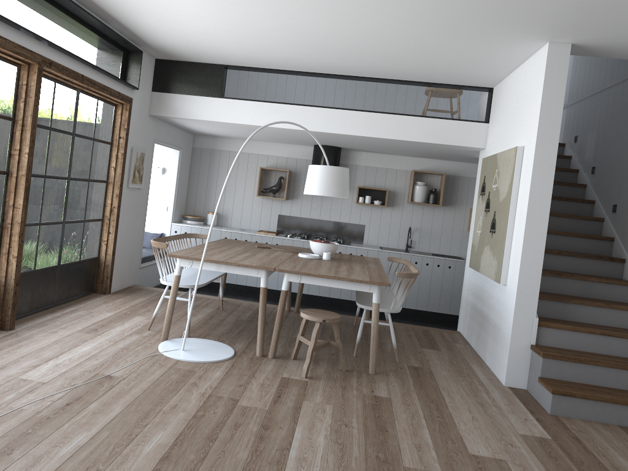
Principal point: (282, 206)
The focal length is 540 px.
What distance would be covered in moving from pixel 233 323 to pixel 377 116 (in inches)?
113

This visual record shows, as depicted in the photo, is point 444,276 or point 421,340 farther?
point 444,276

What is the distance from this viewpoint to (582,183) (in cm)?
631

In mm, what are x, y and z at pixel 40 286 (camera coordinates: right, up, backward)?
(-2253, -748, -5052)

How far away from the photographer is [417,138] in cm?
628

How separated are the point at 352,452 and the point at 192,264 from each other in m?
2.19

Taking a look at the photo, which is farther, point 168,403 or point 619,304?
point 619,304

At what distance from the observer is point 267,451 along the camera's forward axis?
2.86 metres

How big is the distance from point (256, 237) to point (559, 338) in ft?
14.4

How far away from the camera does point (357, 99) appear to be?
6449 mm

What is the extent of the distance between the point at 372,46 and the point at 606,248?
309 cm

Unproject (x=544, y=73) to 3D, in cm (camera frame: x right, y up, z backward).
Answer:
(214, 109, -444)

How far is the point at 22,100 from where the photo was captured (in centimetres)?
436

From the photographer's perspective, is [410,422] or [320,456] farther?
[410,422]

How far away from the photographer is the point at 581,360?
4.14 meters

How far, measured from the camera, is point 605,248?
5.41 meters

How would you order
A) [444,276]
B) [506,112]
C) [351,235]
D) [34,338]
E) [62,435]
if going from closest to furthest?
[62,435] → [34,338] → [506,112] → [444,276] → [351,235]

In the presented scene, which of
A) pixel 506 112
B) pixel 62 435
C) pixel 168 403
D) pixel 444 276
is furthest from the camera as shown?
pixel 444 276

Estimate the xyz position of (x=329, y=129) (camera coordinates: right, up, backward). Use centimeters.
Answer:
(55, 92, -642)

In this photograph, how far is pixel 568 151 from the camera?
6.86m

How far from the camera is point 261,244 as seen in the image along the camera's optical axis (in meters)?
6.37

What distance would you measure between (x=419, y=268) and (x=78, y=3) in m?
5.36

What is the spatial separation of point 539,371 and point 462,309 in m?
2.18
